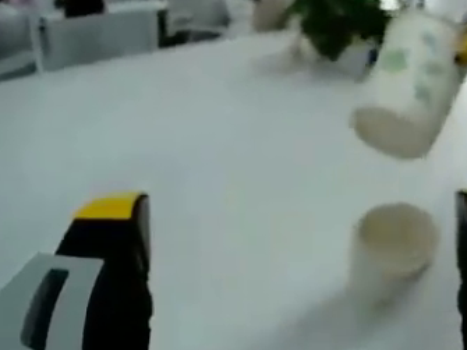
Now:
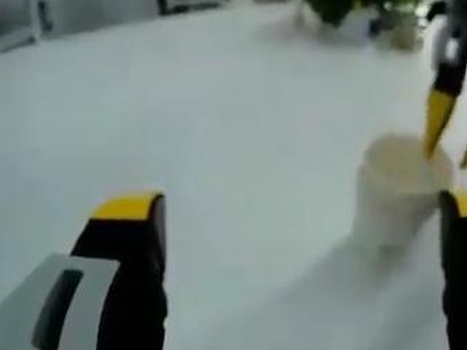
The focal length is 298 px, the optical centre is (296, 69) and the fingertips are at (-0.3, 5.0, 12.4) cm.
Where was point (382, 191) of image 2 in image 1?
[371, 261]
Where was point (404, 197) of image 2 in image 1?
[389, 272]
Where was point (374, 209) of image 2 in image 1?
[364, 274]
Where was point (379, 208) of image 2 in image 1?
[369, 274]
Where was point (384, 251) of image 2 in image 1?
[376, 305]
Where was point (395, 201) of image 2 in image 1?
[382, 271]
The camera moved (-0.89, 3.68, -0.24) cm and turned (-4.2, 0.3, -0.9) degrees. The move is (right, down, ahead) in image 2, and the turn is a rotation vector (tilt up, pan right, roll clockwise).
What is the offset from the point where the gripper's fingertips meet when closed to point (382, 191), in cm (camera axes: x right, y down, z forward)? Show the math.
In image 1: (371, 261)
Lens distortion: too large to triangulate
Estimated depth ≈ 18.8 cm
Right of the camera ≈ 6.0 cm
Down from the camera ≈ 8.5 cm
From the fingertips = (right, down, depth) - fingertips = (6.0, 8.5, 18.8) - (-0.3, 5.0, 12.4) = (6.3, 3.5, 6.4) cm
Would the fingertips close on that exact spot? no
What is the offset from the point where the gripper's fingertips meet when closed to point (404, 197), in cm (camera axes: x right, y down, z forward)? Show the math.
In image 1: (389, 272)
Lens distortion: too large to triangulate
Estimated depth ≈ 18.0 cm
Right of the camera ≈ 7.4 cm
Down from the camera ≈ 8.7 cm
From the fingertips = (right, down, depth) - fingertips = (7.4, 8.7, 18.0) - (-0.3, 5.0, 12.4) = (7.7, 3.7, 5.6) cm
Would the fingertips close on that exact spot? no
